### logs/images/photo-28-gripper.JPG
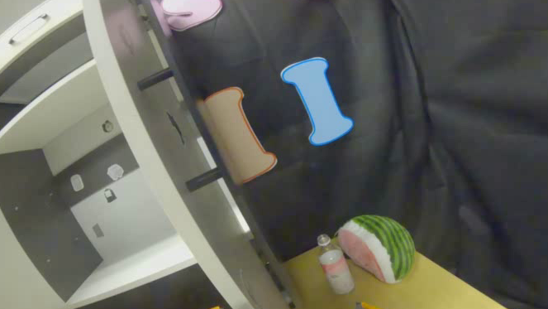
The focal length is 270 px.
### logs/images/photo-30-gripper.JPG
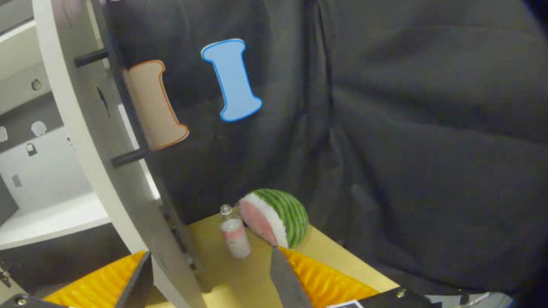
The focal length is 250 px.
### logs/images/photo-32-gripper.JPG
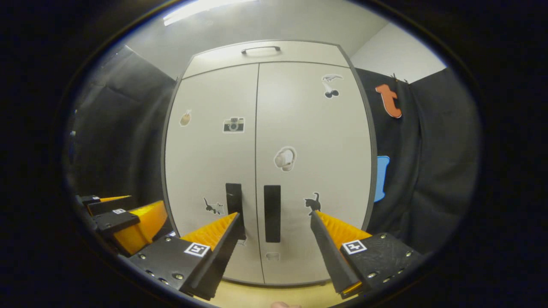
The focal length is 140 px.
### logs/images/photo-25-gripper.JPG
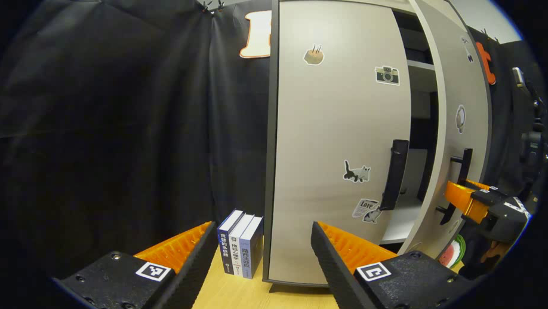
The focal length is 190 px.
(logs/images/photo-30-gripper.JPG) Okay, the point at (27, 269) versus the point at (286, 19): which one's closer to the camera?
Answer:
The point at (27, 269)
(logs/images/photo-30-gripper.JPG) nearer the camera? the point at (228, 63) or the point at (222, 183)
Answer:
The point at (228, 63)
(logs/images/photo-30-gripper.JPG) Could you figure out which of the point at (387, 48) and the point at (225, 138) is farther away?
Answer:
The point at (225, 138)
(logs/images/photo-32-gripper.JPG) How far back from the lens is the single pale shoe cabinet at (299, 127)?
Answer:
251 millimeters
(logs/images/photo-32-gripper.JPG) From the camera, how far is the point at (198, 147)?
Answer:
261 millimeters
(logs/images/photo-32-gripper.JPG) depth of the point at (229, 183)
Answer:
251 millimeters
